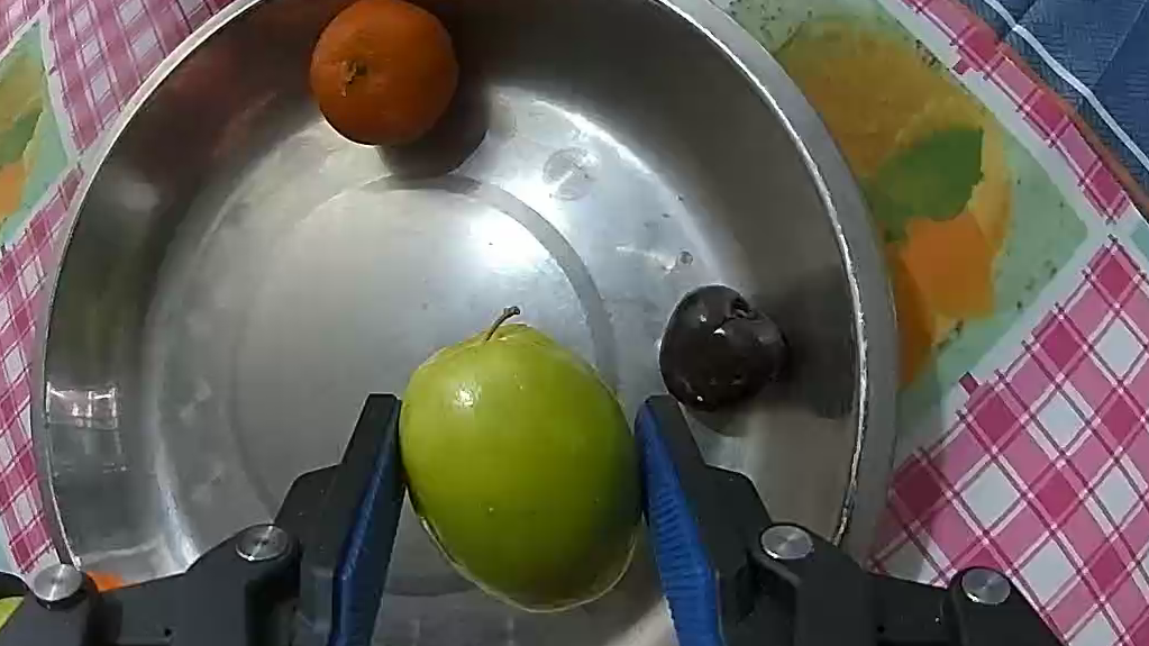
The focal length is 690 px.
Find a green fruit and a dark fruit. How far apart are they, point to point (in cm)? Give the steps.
Green fruit: at (514, 440), depth: about 10.0 cm
Dark fruit: at (720, 349), depth: about 13.9 cm
Offset across the image: about 4.4 cm
Depth offset = 13.9 - 10.0 = 3.9 cm
Total distance = sqrt(offset across the image^2 + depth offset^2) = sqrt(4.4^2 + 3.9^2) = 5.9 cm
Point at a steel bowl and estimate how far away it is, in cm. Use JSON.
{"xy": [252, 273], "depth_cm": 19.9}
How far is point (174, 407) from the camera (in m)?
0.19
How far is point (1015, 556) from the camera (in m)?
0.12
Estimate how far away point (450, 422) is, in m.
0.10
